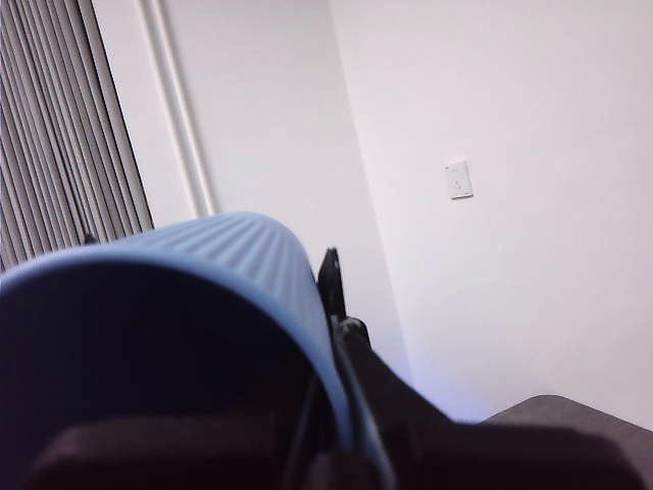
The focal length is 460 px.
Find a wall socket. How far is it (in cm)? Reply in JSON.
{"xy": [459, 179], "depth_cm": 108.1}
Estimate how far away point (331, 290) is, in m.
0.170
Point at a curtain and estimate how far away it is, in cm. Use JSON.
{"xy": [51, 132], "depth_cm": 132.5}
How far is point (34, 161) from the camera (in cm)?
134.7
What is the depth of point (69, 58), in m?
1.274
